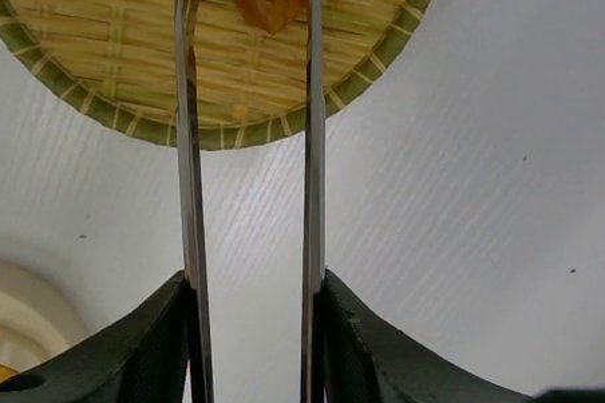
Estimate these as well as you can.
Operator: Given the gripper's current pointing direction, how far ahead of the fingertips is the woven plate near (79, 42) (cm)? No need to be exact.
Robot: Measured along the approach axis, the fingertips are short of the woven plate near (79, 42) by 10 cm.
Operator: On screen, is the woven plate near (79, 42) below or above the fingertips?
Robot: The woven plate near (79, 42) appears above the fingertips in the camera image.
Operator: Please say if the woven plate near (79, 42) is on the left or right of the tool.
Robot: Horizontally, the woven plate near (79, 42) is offset from the gripper to the left.
